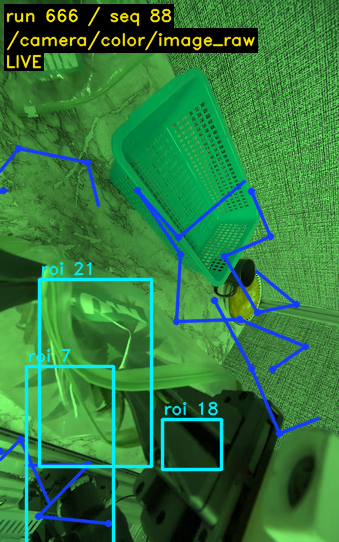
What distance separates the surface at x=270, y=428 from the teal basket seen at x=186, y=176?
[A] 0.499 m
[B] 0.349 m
A
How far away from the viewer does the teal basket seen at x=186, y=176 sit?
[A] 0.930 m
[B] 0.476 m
B
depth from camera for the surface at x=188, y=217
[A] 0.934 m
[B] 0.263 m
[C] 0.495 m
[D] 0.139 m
C
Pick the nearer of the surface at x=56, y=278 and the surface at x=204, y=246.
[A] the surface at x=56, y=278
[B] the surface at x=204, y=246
A
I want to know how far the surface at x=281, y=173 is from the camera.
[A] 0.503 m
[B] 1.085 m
A
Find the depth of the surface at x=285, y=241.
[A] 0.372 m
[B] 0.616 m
B
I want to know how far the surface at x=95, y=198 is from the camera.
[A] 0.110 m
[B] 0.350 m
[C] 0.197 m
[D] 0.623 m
B
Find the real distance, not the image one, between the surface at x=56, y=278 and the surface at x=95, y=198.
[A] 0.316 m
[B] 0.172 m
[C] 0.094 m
A
